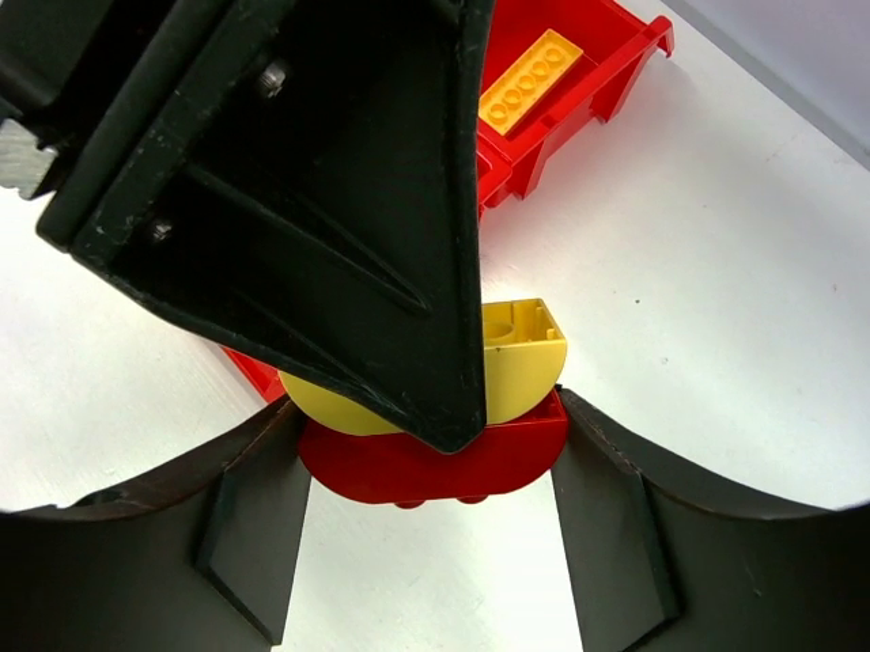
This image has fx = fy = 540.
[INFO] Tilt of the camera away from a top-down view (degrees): 16
